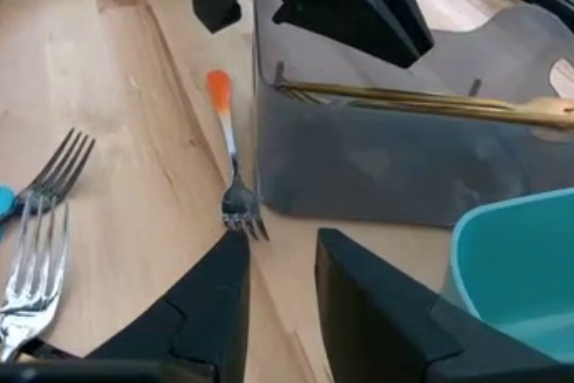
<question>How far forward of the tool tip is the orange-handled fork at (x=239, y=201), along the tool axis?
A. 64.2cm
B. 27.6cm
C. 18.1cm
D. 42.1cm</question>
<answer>C</answer>
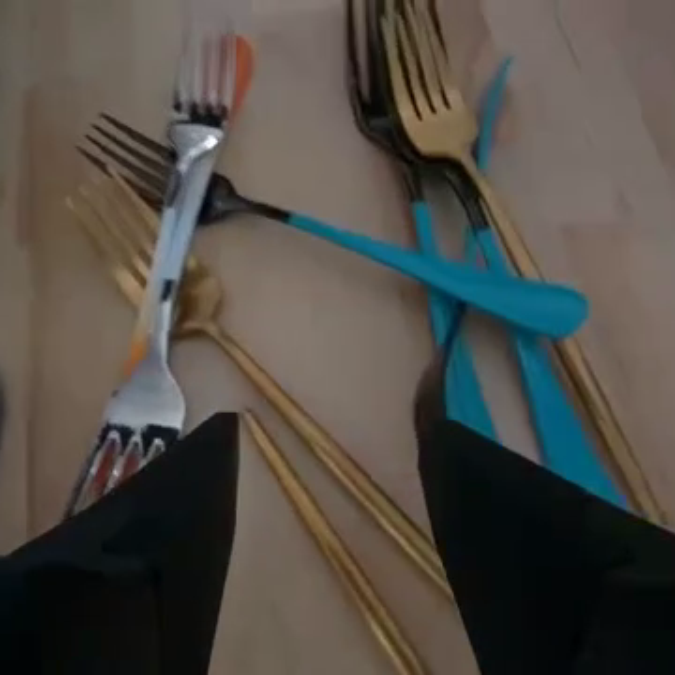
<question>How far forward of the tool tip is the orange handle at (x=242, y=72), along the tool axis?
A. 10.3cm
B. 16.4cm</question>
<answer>B</answer>
